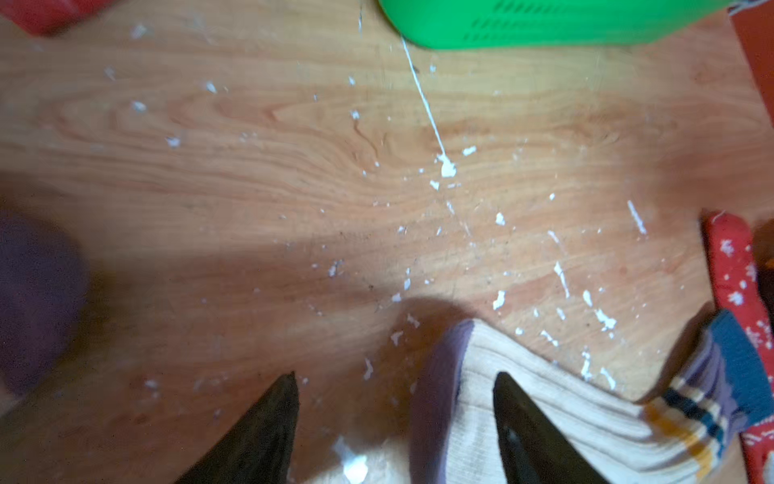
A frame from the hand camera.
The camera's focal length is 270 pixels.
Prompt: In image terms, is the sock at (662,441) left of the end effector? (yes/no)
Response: No.

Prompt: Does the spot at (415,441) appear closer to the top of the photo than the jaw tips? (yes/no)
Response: No.

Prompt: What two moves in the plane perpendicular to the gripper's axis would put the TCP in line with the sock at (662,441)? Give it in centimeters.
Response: The gripper should go 16.8 centimeters right and 9.5 centimeters down.

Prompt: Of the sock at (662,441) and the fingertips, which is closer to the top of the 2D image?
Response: The fingertips are nearer the top of the 2D image than the sock at (662,441).

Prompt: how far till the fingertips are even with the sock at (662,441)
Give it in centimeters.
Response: Something like 3.3 centimeters.

